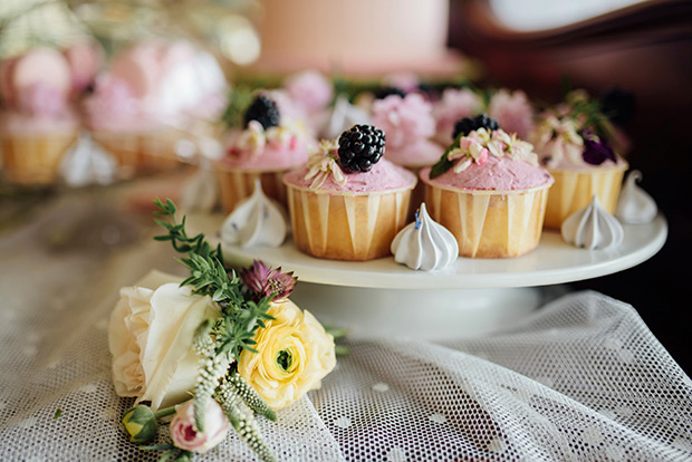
Work out how far the fluted cupcake wrapper near (x=490, y=219) is from the blackberry near (x=361, y=147). I need it in m. Reply in plain English. -> The fluted cupcake wrapper near (x=490, y=219) and the blackberry near (x=361, y=147) sit about 0.078 meters from each other.
width of the cupcake near (x=488, y=191), in m? Reply in plain English. -> The width of the cupcake near (x=488, y=191) is 0.065 meters.
what depth is the white meringue cookie near (x=256, y=222) at
I need it in m. Reply in plain English. -> The white meringue cookie near (x=256, y=222) appears at a camera distance of 0.435 meters.
The blackberry near (x=361, y=147) — how wide is it in reality, in m? Reply in plain English. -> The blackberry near (x=361, y=147) measures 0.023 meters across.
Depth to the fluted cupcake wrapper near (x=490, y=219), please. I need it in m. Reply in plain English. -> The z-distance from the camera to the fluted cupcake wrapper near (x=490, y=219) is 0.409 meters.
How far off is the cupcake near (x=488, y=191) from whoever took this picture, in m? Reply in plain English. -> The camera's distance to the cupcake near (x=488, y=191) comes out to 0.404 meters.
Give me the width of the white meringue cookie near (x=256, y=222), please. I need it in m. Reply in plain English. -> The white meringue cookie near (x=256, y=222) is approximately 0.038 meters in width.
